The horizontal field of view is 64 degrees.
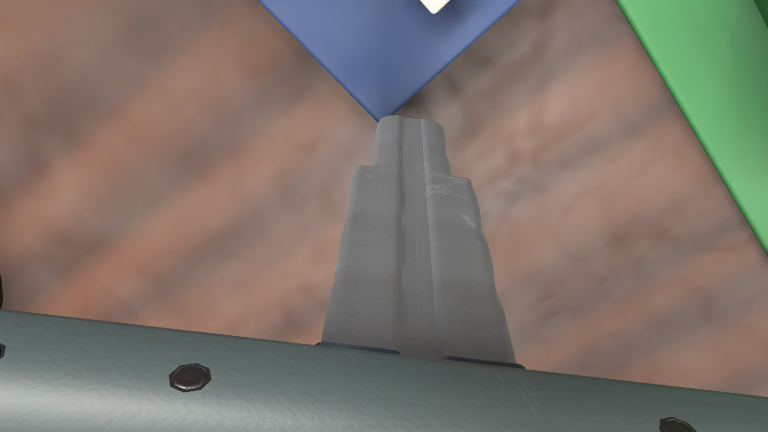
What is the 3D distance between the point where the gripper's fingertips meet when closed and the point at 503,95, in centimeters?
4.8

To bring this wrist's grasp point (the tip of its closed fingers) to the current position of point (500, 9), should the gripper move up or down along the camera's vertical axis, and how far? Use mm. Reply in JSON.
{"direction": "up", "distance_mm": 43}

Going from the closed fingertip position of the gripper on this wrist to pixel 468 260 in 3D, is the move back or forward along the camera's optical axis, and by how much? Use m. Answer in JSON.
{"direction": "back", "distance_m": 0.083}

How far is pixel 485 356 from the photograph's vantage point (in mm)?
98

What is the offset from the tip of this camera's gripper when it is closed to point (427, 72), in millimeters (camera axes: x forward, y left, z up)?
(-4, -7, 26)

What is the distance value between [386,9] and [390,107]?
0.032 metres

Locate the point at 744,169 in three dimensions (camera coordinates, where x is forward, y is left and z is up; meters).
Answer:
(0.233, -0.137, 0.018)

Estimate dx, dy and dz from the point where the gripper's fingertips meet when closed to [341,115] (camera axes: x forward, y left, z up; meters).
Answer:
(0.026, 0.024, 0.016)

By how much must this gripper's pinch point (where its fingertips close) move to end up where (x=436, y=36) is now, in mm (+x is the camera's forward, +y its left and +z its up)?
(-10, -9, 36)

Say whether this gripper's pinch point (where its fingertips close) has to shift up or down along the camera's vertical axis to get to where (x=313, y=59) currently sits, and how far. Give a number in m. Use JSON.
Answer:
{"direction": "up", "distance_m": 0.035}

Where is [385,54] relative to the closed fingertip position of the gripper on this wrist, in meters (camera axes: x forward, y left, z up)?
(-0.007, 0.007, 0.031)

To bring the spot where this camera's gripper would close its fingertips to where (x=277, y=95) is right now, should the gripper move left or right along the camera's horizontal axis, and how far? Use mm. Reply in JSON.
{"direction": "left", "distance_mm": 48}

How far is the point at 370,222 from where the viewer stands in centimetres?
13.3

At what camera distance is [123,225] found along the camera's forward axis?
259 millimetres

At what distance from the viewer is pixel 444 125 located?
234 mm

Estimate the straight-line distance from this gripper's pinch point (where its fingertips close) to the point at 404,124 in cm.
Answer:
1.5

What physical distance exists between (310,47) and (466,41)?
1.99 inches

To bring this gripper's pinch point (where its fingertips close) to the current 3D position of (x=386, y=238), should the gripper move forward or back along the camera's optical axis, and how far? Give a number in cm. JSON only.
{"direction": "back", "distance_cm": 8.0}

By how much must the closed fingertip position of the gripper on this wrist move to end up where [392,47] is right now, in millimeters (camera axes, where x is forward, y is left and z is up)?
(-8, 5, 33)
